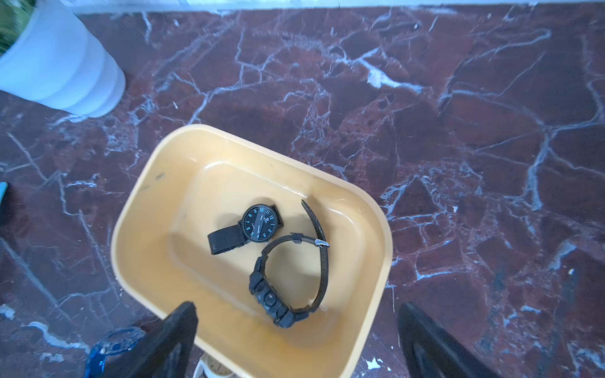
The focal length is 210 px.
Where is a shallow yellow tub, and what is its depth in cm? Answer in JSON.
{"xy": [209, 174], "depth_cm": 27.4}
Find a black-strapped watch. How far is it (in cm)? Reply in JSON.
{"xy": [284, 315], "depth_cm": 18.4}
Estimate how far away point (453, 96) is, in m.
0.243
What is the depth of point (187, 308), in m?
0.088
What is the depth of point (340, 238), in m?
0.229
